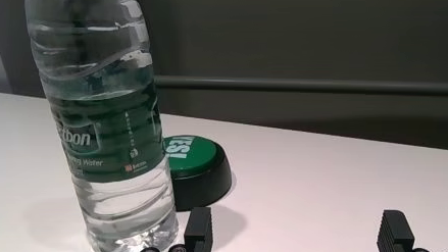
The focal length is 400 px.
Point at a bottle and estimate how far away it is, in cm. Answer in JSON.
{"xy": [87, 29], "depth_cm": 20.0}
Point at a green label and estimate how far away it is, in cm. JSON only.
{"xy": [109, 136], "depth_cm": 22.6}
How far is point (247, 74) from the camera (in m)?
0.905
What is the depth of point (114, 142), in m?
0.229
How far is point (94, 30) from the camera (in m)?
0.201
